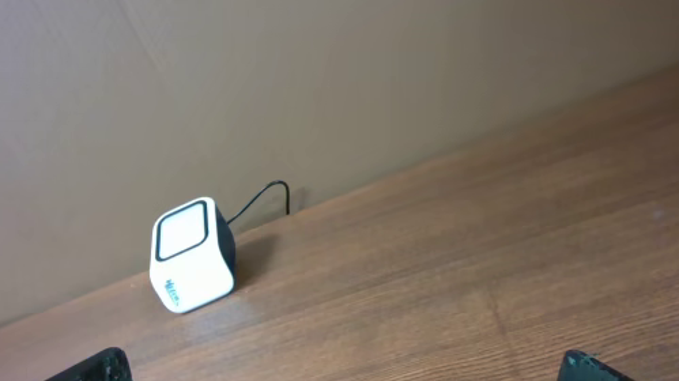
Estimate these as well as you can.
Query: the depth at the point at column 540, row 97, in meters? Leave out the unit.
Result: 0.601
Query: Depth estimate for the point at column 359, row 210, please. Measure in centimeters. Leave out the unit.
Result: 57.4
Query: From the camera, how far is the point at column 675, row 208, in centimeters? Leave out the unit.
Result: 34.8
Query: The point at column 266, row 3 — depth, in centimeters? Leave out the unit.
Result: 55.4
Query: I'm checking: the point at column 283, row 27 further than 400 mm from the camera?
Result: yes
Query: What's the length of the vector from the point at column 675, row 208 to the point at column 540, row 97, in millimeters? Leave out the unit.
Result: 290
